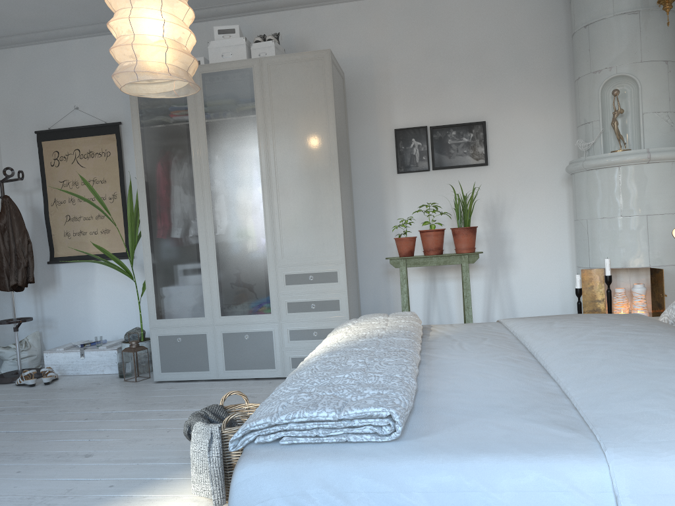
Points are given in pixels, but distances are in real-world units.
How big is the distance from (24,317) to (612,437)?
204 inches

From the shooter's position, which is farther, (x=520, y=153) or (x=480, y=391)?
(x=520, y=153)

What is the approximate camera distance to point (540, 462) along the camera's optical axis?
1072 mm

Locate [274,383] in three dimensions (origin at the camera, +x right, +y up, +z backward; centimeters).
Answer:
(-42, -80, -391)

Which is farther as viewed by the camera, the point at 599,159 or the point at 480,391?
the point at 599,159

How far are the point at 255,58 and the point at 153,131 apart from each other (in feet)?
12.1

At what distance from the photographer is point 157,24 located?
2.19 m

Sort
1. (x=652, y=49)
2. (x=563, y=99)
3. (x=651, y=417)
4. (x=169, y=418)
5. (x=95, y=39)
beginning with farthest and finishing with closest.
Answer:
(x=95, y=39) > (x=563, y=99) > (x=652, y=49) > (x=169, y=418) > (x=651, y=417)

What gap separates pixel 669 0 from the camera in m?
3.36

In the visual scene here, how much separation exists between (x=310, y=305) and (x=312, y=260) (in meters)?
0.30

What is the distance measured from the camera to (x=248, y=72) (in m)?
6.94

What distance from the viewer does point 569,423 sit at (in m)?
1.20

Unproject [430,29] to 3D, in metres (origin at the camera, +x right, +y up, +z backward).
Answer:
(0.70, 1.77, -4.43)

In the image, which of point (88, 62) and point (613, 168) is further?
point (88, 62)

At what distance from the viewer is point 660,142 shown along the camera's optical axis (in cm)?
356

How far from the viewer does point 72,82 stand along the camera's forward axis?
4.92 meters

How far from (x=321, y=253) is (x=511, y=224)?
5.02 feet

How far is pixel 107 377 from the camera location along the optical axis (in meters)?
4.47

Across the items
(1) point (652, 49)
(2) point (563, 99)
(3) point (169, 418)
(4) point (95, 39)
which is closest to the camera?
(3) point (169, 418)

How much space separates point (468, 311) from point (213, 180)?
12.5ft

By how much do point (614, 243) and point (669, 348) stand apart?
2336 mm

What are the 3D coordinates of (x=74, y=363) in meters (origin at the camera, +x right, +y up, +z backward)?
(-2.07, -0.79, -4.61)

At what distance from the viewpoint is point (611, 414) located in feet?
3.87
